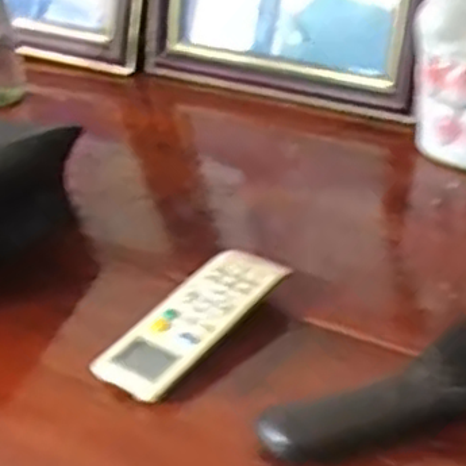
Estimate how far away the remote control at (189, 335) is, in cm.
49.0
